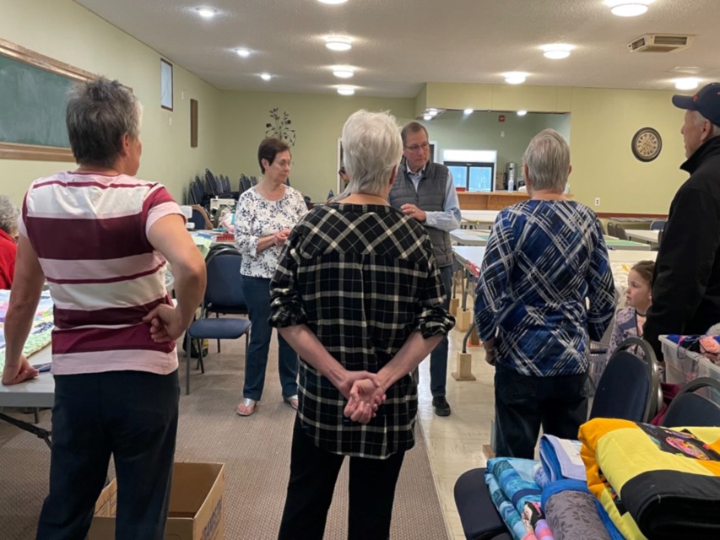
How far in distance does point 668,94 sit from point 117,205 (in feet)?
30.5

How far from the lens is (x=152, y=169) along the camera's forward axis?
6.62 m

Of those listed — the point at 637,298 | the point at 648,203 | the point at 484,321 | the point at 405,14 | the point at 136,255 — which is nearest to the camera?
the point at 136,255

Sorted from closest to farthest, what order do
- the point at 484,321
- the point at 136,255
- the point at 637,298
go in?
the point at 136,255 → the point at 484,321 → the point at 637,298

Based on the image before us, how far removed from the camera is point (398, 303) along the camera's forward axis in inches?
53.9

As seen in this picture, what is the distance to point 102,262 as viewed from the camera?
1310mm

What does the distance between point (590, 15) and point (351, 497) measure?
446cm

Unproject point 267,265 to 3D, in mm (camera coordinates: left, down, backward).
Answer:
(477, -24, -3049)

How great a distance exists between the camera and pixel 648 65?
6693mm

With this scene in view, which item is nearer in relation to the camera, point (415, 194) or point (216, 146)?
point (415, 194)

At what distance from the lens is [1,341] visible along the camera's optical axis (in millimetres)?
1982

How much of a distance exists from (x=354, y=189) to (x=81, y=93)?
651 millimetres

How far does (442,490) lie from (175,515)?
3.72 ft

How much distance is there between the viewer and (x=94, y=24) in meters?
5.22

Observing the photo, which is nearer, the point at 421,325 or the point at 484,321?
the point at 421,325

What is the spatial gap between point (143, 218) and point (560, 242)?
114 centimetres

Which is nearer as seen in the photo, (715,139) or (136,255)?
(136,255)

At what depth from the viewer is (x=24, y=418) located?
3172 millimetres

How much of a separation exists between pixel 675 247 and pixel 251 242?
196 cm

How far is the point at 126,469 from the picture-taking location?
4.65ft

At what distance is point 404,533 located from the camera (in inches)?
87.1

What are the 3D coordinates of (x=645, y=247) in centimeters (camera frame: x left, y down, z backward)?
(-257, -20, -527)

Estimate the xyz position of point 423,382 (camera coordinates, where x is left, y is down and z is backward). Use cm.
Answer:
(-43, 76, -396)
